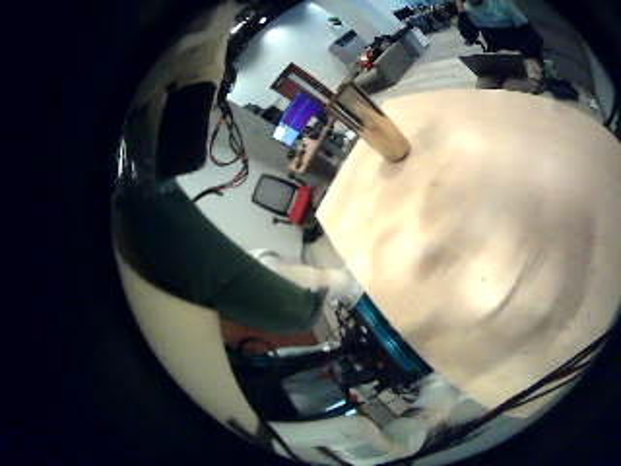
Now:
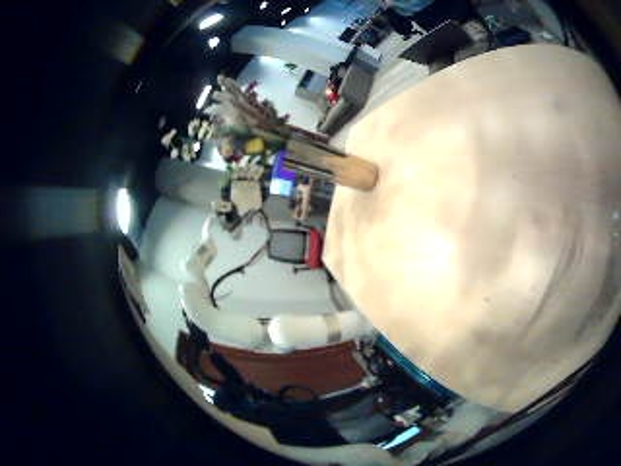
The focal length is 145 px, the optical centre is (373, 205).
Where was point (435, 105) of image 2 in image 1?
[480, 117]
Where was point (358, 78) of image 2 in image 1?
[398, 57]
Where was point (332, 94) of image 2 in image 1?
[367, 61]
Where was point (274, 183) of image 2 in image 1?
[280, 129]
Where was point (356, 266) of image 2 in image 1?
[359, 228]
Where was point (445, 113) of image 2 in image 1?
[486, 127]
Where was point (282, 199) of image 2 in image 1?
[282, 146]
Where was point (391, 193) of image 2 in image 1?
[417, 172]
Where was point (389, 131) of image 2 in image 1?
[429, 118]
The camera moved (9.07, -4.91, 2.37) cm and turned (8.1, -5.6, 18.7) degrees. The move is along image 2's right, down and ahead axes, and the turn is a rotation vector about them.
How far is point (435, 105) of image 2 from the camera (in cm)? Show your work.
Match in image 1: (480, 117)
Lens distortion: too large to triangulate
Depth ≈ 30.1 cm
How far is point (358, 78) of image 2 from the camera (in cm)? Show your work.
Match in image 1: (398, 57)
Lens distortion: too large to triangulate
Depth ≈ 214.6 cm
